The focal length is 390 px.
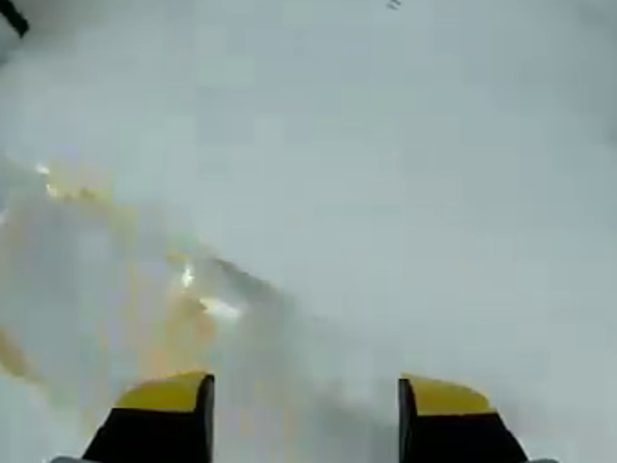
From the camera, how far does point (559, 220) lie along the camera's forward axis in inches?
7.38

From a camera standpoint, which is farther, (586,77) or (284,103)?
(284,103)

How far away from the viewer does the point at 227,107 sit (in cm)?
34.4

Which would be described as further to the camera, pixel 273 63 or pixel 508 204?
pixel 273 63

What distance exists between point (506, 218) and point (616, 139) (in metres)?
0.098

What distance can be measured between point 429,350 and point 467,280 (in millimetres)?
43

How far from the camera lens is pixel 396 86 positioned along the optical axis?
0.273 meters

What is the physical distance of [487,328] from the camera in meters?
0.185

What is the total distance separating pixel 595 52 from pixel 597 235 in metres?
0.153

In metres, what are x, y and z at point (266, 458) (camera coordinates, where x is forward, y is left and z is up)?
(0.206, 0.024, -0.138)

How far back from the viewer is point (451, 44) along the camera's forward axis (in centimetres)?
26.7

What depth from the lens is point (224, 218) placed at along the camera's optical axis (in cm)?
29.1

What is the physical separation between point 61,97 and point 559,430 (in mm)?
683

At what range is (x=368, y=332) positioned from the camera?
0.213 m

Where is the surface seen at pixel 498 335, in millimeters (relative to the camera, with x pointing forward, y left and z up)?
(181, -99, -56)

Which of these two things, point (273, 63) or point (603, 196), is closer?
point (603, 196)

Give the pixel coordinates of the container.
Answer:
(90, 286)

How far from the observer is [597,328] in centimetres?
15.6
